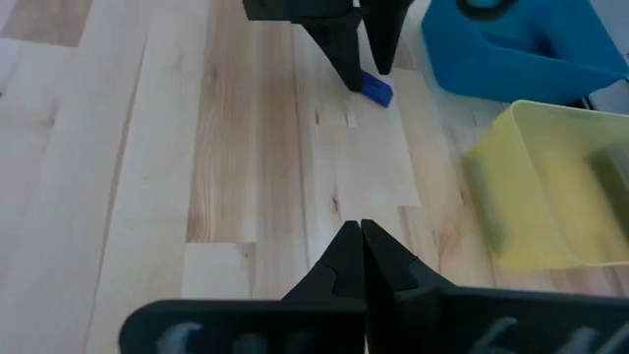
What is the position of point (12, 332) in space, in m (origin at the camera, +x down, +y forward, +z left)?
(0.077, 0.158, 0.153)

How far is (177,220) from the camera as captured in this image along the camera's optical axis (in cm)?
20.3

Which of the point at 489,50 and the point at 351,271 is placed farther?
the point at 489,50

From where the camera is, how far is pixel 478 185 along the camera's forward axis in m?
0.28

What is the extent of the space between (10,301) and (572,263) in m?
0.33

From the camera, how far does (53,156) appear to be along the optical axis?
0.20 meters

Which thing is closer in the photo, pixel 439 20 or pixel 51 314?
pixel 51 314

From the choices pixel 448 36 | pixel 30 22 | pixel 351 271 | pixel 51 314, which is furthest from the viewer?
pixel 448 36

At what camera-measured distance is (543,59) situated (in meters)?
0.28

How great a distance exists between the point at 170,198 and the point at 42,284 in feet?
0.26

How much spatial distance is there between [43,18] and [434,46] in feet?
1.13

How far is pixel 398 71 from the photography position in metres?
0.32

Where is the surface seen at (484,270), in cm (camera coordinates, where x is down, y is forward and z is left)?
(7.3, 25.2, -13.2)

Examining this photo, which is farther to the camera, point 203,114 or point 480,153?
point 480,153

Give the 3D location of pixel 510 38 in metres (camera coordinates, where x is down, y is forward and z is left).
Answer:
(-0.179, 0.403, -0.245)

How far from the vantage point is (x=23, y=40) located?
22.2cm

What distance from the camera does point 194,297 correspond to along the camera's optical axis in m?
0.19

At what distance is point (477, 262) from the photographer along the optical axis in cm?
25.4

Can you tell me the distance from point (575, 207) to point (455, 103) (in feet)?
0.51

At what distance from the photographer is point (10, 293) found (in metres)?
0.16

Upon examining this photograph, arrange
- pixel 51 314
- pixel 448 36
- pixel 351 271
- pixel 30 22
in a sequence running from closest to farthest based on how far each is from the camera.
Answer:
pixel 351 271 < pixel 51 314 < pixel 30 22 < pixel 448 36

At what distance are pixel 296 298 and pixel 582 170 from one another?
15.53 inches

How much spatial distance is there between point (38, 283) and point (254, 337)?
200mm
